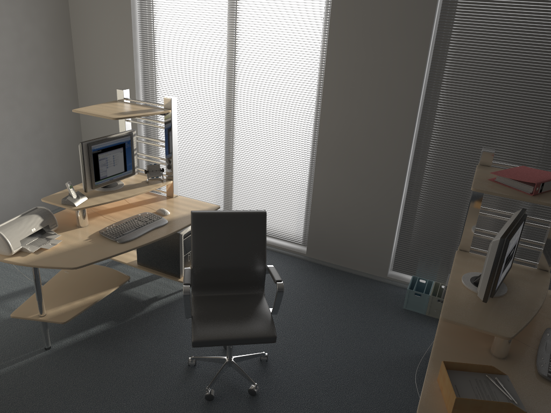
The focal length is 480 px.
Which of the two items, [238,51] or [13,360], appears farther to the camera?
[238,51]

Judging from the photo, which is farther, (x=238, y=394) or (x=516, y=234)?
(x=238, y=394)

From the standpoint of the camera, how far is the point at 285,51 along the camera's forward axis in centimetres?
412

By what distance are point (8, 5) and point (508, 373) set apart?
4.81 m

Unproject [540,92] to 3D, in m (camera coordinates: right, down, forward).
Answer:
(1.90, -0.82, 3.43)

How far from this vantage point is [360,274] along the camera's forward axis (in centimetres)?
445

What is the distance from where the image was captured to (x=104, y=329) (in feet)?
11.5

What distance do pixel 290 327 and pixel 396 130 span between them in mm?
1789

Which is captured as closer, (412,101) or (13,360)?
(13,360)

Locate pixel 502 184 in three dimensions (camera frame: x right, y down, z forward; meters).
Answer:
(1.22, -0.12, 2.57)

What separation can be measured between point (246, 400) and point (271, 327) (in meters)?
0.56

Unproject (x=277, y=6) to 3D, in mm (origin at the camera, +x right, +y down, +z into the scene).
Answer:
(21, -1736, 4143)

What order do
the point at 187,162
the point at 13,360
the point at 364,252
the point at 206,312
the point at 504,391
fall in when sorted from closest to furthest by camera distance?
the point at 504,391 < the point at 206,312 < the point at 13,360 < the point at 364,252 < the point at 187,162

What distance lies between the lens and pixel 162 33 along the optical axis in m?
4.59

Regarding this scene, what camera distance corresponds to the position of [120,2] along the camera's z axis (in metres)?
4.59

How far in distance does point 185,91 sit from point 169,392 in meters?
2.87

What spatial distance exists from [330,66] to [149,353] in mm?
2622

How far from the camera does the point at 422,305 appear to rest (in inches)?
155

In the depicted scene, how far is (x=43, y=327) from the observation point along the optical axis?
126 inches

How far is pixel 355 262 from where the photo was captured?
4459 mm

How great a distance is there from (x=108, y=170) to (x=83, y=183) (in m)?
0.22

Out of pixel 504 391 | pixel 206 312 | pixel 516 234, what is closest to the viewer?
pixel 504 391

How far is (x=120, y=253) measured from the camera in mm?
3123
